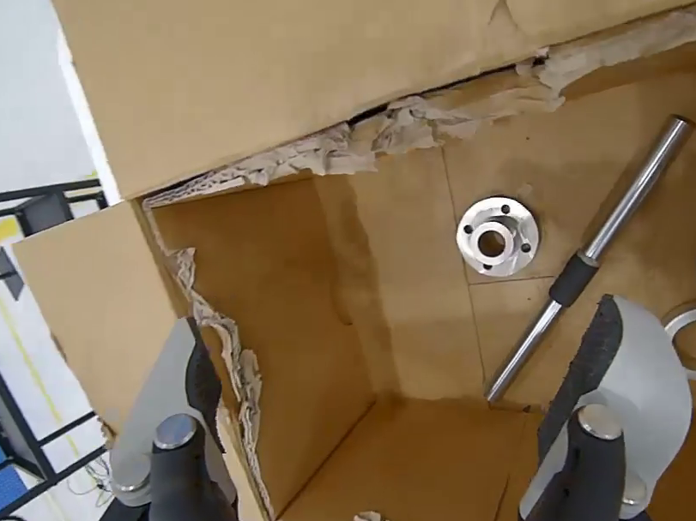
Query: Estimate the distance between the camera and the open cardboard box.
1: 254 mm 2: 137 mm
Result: 2
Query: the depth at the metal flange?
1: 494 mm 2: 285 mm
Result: 2
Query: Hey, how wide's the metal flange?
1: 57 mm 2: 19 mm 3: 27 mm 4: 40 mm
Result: 1
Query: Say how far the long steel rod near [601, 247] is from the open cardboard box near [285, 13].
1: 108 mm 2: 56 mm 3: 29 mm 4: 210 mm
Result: 4
